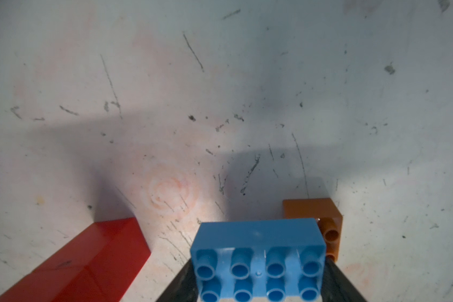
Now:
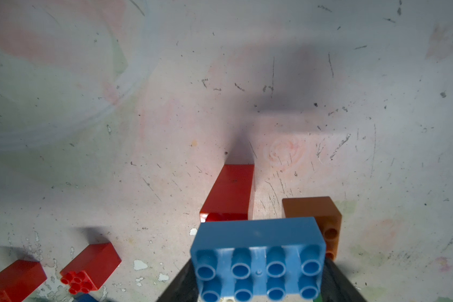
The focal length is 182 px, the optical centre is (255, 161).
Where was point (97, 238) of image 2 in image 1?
out of view
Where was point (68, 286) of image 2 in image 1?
out of view
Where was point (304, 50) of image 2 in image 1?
[144, 35]
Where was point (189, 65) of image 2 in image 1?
out of view
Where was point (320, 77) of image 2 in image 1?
[183, 74]
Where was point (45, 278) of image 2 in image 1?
out of view
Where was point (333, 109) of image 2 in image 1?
[221, 121]
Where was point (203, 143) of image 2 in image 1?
[53, 199]
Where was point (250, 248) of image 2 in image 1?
moved
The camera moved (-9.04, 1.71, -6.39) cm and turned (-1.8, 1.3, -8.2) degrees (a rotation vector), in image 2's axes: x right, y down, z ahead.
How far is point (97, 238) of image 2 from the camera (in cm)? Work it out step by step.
Match in image 1: out of view, so can't triangulate
Estimated depth ≈ 23.8 cm
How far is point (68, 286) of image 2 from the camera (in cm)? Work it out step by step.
Match in image 1: out of view, so can't triangulate
Estimated depth ≈ 27.3 cm
